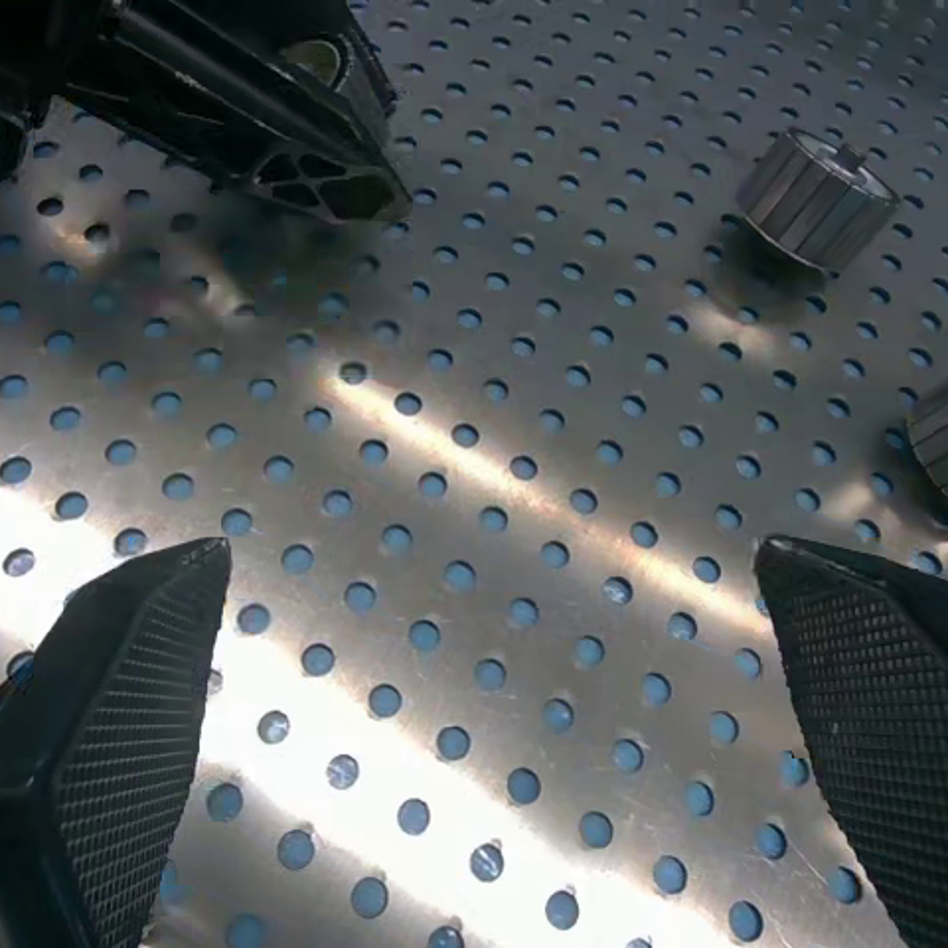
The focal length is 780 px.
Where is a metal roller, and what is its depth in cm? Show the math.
Pixel: (810, 196)
Edges: (762, 156), (869, 240)
Span in pixels = sqrt((869 - 762)^2 + (240 - 156)^2) = 136 px
Actual span: about 3.8 cm
Distance = focal length * actual span / span in pixels = 780 * 3.8 / 136 = 21.8 cm
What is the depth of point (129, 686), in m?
0.071
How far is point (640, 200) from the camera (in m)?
0.244
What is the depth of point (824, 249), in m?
0.215
